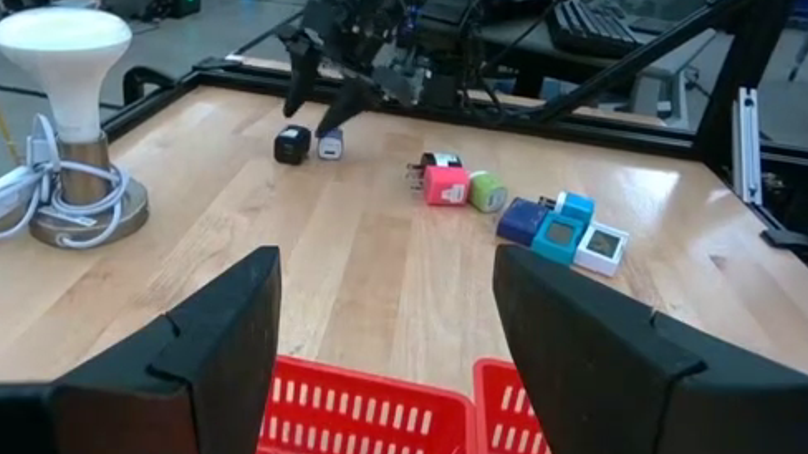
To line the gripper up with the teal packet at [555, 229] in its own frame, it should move 7.6 inches right and 6.5 inches down.
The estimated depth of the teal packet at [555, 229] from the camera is 19.5 inches.
